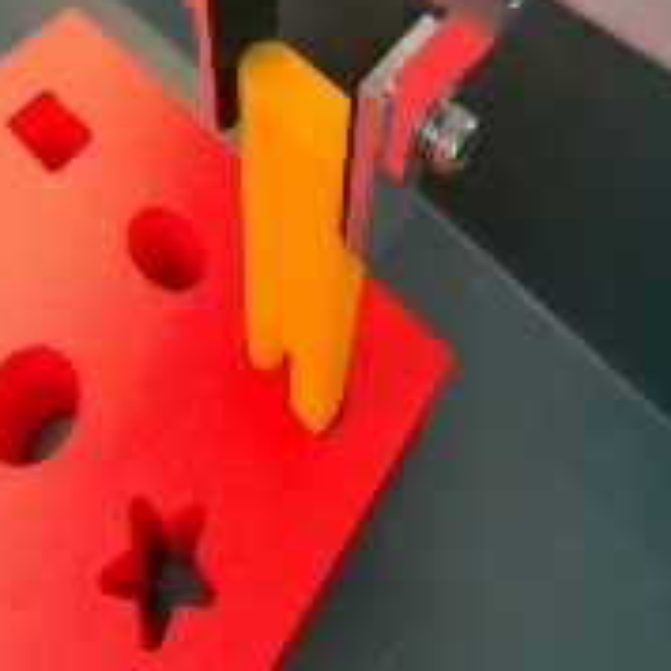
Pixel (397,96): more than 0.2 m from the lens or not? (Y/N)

N

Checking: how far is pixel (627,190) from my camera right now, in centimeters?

About 27.2 cm

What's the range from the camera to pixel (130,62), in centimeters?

About 27.0 cm

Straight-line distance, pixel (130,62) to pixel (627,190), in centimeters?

About 23.4 cm

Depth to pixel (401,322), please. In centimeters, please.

About 23.7 cm

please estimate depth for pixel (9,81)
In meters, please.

About 0.255 m

